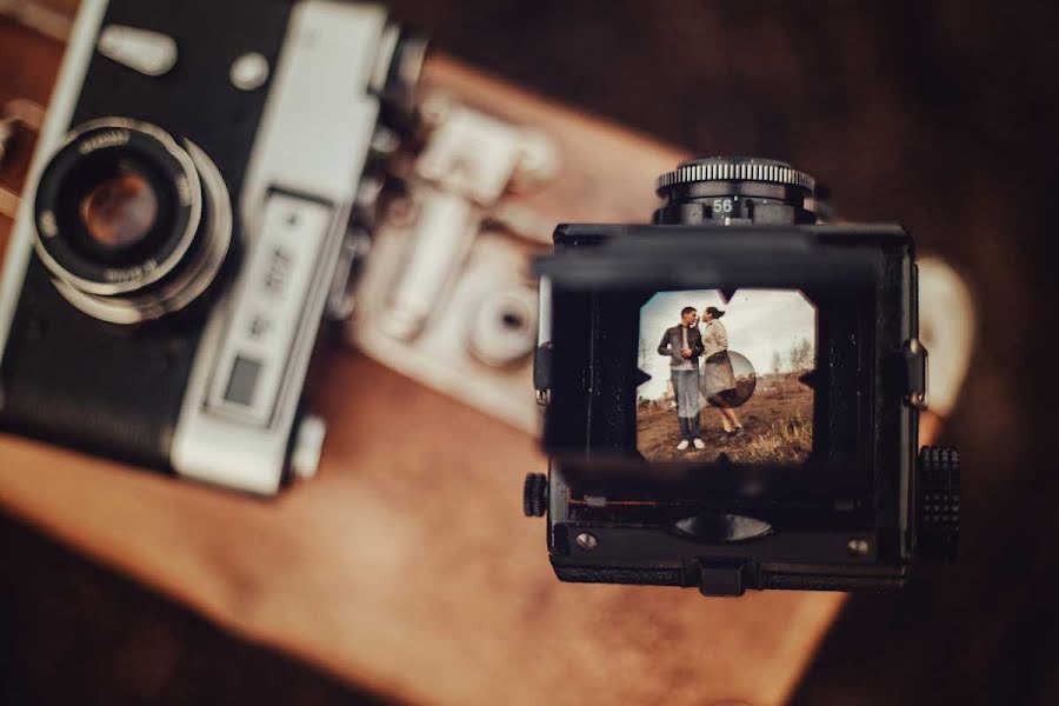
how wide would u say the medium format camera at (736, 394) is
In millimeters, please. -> 93
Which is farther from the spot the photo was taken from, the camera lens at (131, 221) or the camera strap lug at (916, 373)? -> camera lens
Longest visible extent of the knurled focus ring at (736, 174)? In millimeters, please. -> 36
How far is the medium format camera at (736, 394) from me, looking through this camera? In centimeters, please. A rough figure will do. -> 28
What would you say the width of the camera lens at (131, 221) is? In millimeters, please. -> 50
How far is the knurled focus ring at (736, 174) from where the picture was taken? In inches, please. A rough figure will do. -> 11
